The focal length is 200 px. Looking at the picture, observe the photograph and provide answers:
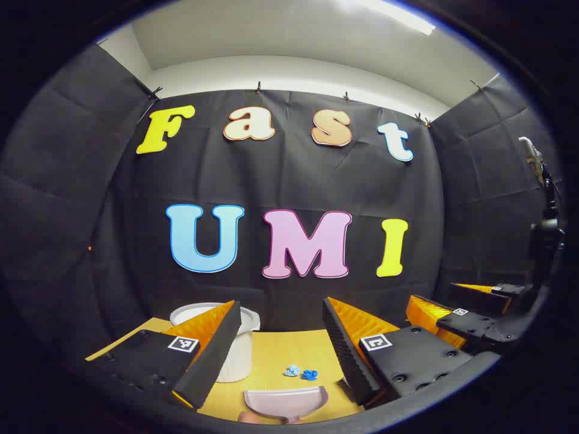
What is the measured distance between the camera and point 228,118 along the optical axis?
75.4 centimetres

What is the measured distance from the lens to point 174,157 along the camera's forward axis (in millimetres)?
698

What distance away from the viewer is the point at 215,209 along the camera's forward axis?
679mm

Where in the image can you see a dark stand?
(545,241)

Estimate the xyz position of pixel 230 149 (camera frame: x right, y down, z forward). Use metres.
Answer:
(-0.240, -0.316, 0.723)

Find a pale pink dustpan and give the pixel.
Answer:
(284,402)

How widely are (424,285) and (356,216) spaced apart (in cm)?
53.5

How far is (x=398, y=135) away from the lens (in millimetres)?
800

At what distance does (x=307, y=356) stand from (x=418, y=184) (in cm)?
92.4

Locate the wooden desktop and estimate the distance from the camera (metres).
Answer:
(284,349), 0.514 metres

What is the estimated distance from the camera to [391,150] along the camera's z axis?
775 mm

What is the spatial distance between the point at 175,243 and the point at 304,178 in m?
0.581

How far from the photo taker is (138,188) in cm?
66.8

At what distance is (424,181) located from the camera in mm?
761

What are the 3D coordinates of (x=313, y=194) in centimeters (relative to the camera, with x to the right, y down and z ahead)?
(9.0, -9.4, 71.7)

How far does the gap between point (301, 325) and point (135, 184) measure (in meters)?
1.011

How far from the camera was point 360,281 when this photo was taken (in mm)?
689

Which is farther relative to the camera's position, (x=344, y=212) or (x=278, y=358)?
(x=344, y=212)

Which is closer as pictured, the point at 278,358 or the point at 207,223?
the point at 278,358
